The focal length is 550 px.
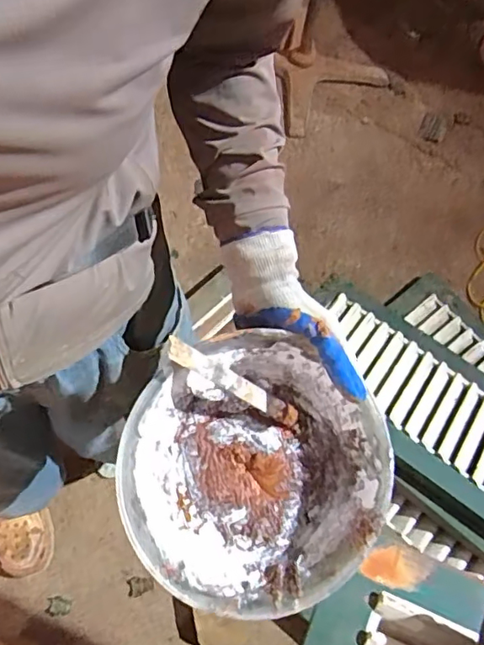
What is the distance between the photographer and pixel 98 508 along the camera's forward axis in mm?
1213

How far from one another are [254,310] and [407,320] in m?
0.96

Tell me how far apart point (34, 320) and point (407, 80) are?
165.8 centimetres

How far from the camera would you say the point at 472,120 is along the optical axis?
5.419 ft

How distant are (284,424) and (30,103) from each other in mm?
334

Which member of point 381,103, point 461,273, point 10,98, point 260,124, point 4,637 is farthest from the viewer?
point 381,103

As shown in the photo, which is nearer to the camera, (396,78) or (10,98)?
(10,98)

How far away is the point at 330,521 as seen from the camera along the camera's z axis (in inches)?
18.09

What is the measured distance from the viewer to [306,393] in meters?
0.49

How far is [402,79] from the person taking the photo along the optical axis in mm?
1733

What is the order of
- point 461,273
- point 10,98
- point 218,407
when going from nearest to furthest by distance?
point 10,98, point 218,407, point 461,273

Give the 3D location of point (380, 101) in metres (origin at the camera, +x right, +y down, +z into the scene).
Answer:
(0.423, -0.678, 1.709)

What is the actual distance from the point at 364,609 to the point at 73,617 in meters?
0.81

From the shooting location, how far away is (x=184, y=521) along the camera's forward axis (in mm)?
454

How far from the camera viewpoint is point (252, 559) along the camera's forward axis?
17.84 inches

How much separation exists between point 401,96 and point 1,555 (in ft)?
5.37

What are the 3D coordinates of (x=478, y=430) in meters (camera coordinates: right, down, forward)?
(0.521, 0.240, 1.207)

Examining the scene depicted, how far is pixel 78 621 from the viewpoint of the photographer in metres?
1.13

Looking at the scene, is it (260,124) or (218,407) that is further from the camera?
(218,407)

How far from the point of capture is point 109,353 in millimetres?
506

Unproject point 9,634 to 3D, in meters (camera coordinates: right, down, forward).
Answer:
(-0.475, 0.638, 1.095)

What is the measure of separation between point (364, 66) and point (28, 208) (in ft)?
5.59

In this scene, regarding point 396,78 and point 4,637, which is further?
point 396,78
